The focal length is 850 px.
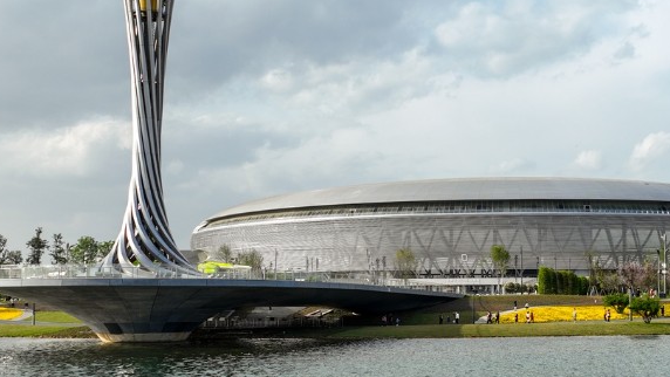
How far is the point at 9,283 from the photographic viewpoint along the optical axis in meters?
68.9

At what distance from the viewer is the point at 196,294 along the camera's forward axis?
2862 inches

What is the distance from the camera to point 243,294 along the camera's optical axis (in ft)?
247

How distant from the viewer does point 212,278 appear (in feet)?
228

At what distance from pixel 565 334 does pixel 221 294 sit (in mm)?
30697

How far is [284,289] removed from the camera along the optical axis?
77452mm

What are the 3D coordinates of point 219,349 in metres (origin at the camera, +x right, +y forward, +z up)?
(-9.40, 71.12, -13.41)

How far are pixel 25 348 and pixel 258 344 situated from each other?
765 inches

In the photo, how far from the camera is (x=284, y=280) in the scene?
3024 inches

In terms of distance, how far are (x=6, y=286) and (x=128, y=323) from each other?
1133 cm

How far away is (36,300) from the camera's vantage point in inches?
2914

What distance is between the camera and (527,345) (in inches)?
2620

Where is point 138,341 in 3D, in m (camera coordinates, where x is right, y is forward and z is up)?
(-17.60, 79.08, -14.02)

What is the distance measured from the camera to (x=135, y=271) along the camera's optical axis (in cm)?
6920

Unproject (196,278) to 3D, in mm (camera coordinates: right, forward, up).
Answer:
(-10974, 69702, -7314)

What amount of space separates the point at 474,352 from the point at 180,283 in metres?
24.4
